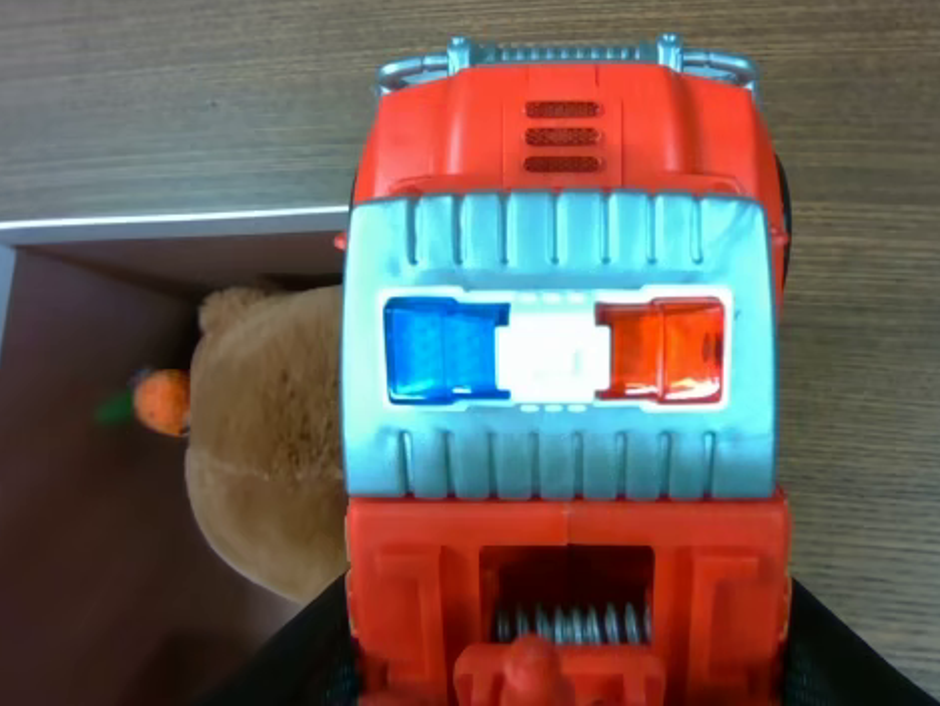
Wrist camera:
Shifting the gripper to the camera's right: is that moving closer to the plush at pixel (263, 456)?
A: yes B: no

B

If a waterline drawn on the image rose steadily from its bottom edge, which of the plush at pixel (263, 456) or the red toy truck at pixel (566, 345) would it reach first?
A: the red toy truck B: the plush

B

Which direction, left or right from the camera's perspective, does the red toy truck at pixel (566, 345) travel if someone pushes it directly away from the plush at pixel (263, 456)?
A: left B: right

B

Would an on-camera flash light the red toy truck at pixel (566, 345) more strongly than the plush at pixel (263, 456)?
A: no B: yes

B

